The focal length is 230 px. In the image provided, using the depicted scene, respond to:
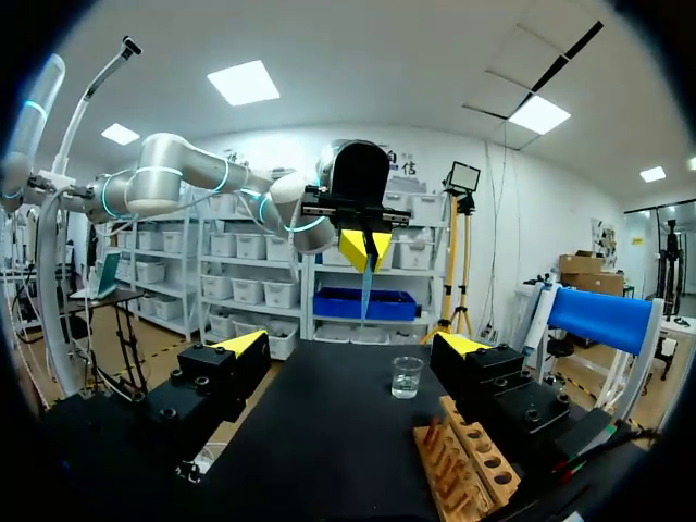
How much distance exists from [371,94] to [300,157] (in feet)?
3.562

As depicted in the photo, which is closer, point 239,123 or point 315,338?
point 315,338

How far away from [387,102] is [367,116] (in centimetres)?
36.5

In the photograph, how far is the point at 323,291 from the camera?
7.313ft

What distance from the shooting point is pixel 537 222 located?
2.356 m

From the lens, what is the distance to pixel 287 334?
79.47 inches

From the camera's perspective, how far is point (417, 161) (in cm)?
241.3

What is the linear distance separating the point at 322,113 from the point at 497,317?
10.521 ft

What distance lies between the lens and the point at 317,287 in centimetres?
218.1

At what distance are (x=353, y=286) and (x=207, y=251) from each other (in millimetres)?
1695

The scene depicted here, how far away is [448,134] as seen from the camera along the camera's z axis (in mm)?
2407

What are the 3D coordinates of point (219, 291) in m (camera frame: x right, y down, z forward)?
(-1.282, 0.366, 1.917)

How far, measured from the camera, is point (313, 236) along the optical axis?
459 mm

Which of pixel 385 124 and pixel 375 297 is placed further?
pixel 385 124

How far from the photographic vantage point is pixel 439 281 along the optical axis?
2.301 metres

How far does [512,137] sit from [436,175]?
49.77 inches

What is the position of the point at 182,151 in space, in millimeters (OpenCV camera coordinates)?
(-390, -234, 379)

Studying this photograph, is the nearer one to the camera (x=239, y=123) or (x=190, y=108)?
(x=190, y=108)

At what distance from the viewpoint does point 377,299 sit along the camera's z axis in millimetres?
2130

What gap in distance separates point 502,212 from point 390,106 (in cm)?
183.2

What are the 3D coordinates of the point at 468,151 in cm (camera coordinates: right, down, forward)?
(143.5, -127.0, 239.5)

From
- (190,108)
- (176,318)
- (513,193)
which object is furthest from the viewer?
(513,193)

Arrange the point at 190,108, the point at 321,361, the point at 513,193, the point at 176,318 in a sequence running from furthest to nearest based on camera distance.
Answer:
1. the point at 513,193
2. the point at 176,318
3. the point at 190,108
4. the point at 321,361
